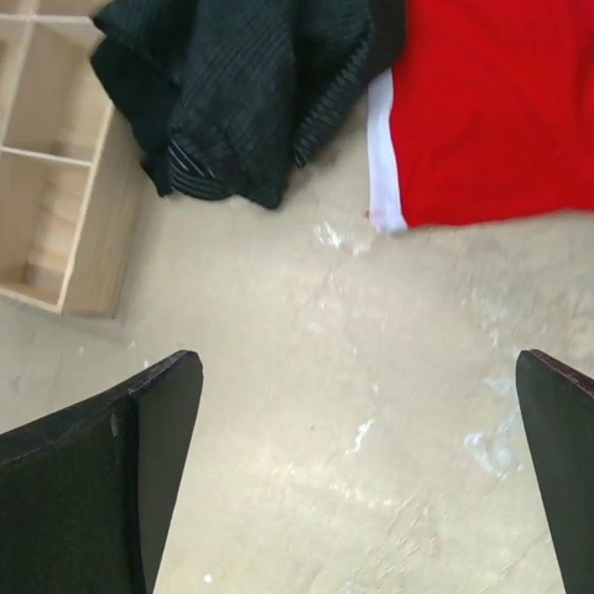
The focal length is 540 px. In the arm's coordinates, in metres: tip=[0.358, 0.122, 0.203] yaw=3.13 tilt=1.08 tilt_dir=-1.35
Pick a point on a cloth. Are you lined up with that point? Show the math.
Cloth: at (563, 104)
Going straight down, the gripper lands at: (487, 371)
Offset right in the image ~ 0.051 m
Offset up in the image ~ 0.149 m
Image right, in the arm's axes = (cos(yaw), sin(yaw)) = (cos(3.13), sin(3.13)) = (-1.000, 0.012)
Image up, in the arm's axes = (-sin(yaw), cos(yaw)) = (-0.012, -1.000)
Move = offset right * image right + offset up * image up = 0.051 * (-1.000, 0.012) + 0.149 * (-0.012, -1.000) = (-0.053, -0.148) m
Target = tip + move = (0.358, 0.122) + (-0.053, -0.148) = (0.305, -0.026) m
Distance to move = sqrt((-0.053)**2 + (-0.148)**2) = 0.157 m
Lined up (within 0.02 m)? 0.157 >= 0.02, so no
